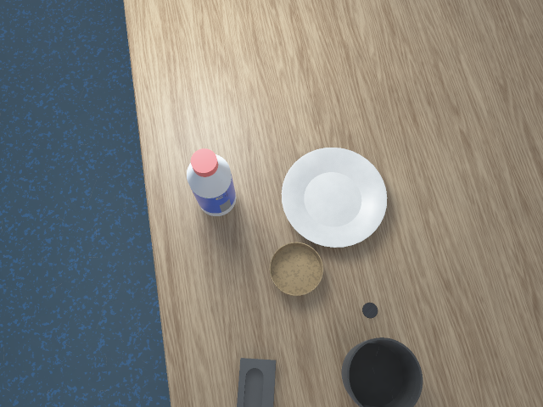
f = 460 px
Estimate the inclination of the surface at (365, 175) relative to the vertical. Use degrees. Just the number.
64
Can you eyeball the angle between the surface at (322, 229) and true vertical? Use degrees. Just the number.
63
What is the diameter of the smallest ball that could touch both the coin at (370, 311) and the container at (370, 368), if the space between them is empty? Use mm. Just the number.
29
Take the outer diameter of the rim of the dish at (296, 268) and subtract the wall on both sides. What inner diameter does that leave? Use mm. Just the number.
68
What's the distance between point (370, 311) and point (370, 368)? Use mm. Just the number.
70
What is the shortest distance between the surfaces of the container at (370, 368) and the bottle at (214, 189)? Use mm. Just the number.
241
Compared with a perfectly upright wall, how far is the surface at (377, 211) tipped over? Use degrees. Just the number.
65
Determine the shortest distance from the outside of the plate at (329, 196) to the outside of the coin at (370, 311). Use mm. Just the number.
78
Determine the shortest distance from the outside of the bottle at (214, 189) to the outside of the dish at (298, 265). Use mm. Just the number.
88
